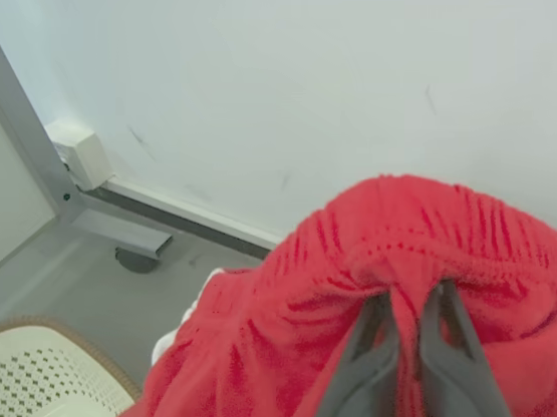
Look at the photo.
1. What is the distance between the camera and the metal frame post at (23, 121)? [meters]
About 0.80 m.
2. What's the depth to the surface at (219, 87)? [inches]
About 27 in.
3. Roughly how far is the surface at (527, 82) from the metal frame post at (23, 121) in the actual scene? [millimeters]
About 686 mm.
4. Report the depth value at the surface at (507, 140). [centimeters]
About 47 cm.
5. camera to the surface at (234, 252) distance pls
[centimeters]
About 89 cm.
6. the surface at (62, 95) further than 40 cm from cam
Yep.
